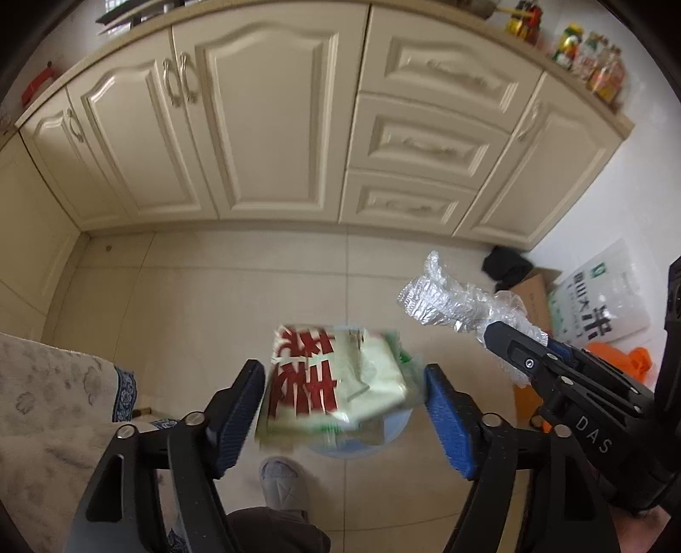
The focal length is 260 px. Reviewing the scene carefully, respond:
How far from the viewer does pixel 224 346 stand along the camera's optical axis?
75.3 centimetres

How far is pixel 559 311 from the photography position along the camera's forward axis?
0.72 metres

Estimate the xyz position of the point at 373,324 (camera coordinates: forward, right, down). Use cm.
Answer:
(82.1, 10.3, 8.0)

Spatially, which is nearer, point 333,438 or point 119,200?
point 333,438

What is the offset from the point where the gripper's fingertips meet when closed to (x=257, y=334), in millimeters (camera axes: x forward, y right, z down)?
(648, -242, 73)

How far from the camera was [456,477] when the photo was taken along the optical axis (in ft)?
2.07

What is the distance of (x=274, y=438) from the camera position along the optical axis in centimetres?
9.0

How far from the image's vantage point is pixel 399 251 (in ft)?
3.09

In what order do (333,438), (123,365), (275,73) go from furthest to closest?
(123,365), (275,73), (333,438)

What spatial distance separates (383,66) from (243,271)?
0.73 meters

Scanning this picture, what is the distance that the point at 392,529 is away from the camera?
545 mm

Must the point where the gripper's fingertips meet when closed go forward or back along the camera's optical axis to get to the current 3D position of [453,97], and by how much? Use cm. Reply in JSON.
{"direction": "forward", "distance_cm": 31.9}

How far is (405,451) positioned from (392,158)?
804mm

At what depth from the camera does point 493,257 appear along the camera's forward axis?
0.94 m

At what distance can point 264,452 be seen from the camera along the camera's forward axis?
0.62m

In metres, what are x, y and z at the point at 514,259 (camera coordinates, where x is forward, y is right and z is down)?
(0.887, 0.674, -0.147)

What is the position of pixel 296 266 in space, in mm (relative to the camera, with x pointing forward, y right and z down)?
(883, -140, -104)

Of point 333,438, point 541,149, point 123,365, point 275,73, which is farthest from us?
point 123,365

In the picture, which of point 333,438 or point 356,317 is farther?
point 356,317

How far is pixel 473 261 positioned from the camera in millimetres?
963

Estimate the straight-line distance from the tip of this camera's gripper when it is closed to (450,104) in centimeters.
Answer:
63.9

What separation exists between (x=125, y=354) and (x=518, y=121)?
1.35m

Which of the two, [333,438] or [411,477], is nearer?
[333,438]

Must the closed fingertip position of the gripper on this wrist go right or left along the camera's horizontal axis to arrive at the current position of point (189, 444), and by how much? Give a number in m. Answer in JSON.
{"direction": "left", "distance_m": 0.041}

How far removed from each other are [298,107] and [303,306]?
56.3 cm

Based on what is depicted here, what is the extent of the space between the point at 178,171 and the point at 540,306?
123.1 cm

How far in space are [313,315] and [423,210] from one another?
0.48 meters
